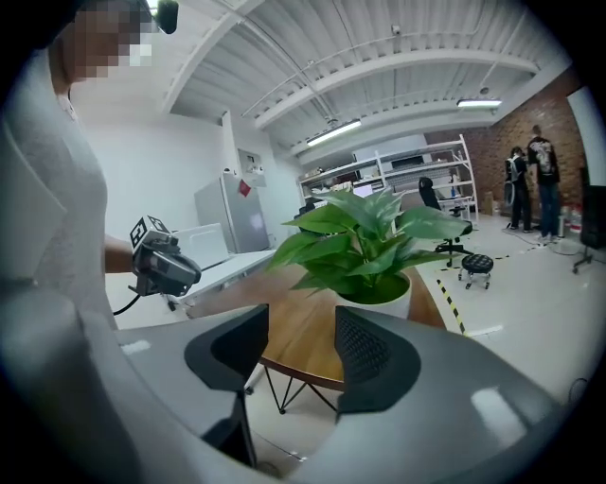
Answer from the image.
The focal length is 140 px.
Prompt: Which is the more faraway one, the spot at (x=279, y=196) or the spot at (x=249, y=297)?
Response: The spot at (x=279, y=196) is the farther one.

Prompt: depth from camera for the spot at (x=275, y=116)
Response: About 1.94 m from the camera.

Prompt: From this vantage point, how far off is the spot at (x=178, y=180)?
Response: Depth: 1.26 m.

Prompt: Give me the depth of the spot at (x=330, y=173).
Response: About 3.11 m from the camera.

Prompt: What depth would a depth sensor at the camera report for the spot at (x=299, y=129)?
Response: Approximately 2.76 m.

